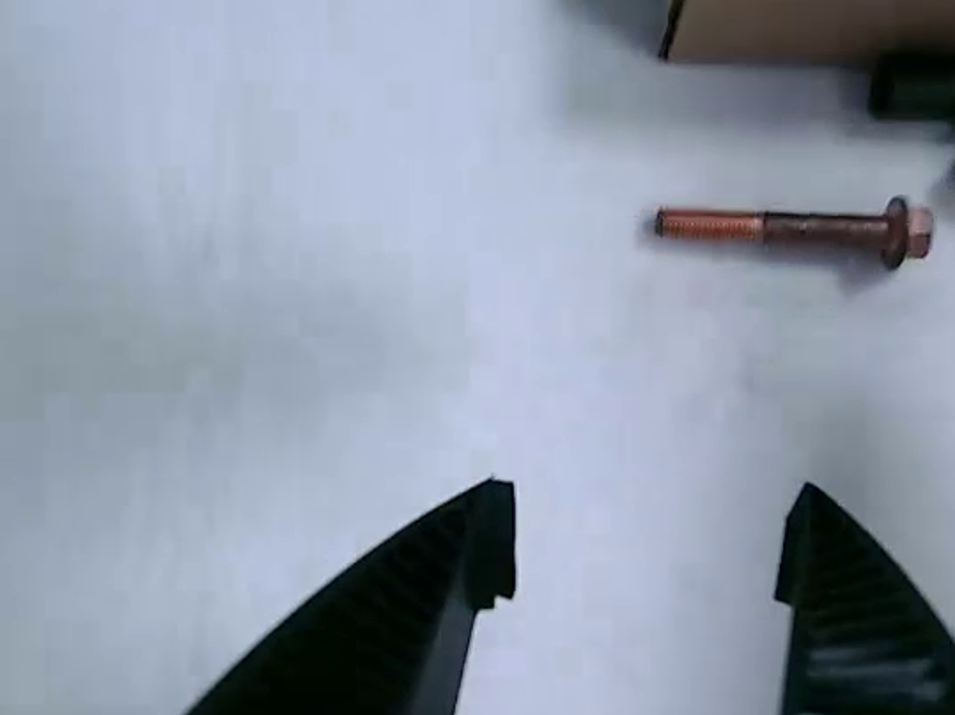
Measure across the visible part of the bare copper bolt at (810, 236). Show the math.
Actual size: about 6.0 cm
Endpoints: (708, 241), (933, 231)
Apparent size = sqrt((933 - 708)^2 + (241 - 231)^2) = 225 px
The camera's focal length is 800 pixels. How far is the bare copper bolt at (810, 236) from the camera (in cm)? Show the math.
Distance from the camera = focal length * actual size / apparent size = 800 * 6.0 / 225 = 21.3 cm
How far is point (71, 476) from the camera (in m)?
0.232
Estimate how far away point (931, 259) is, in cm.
23.6
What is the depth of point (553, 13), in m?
0.244
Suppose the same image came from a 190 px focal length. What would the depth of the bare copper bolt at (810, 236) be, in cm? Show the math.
Distance from the camera = focal length * actual size / apparent size = 190 * 6.0 / 225 = 5.1 cm
